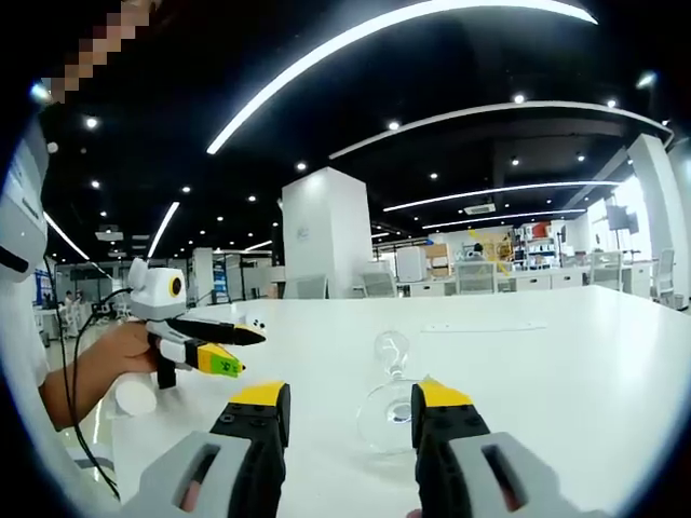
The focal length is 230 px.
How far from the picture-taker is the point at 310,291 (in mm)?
2051

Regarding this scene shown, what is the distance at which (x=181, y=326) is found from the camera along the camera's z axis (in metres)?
0.256

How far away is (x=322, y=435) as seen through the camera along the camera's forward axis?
17.6 centimetres

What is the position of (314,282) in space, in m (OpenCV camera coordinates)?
(-0.305, 0.068, 2.056)

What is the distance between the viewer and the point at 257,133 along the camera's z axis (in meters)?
2.373

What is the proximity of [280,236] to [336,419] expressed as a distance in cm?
403.8

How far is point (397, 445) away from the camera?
15.3cm

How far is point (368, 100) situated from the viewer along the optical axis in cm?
203.8

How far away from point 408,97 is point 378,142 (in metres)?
1.033

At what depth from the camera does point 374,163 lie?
139.05 inches

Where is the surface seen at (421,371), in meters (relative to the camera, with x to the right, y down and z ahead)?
(0.107, 0.142, 0.300)

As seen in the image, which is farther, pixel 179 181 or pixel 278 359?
pixel 179 181

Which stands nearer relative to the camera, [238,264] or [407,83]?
[407,83]

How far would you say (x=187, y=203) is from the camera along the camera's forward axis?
12.020ft

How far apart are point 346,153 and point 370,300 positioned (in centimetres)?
270.4

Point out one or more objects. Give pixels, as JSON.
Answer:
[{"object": "stemmed glass", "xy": [390, 401]}]

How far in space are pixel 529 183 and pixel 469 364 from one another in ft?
17.842
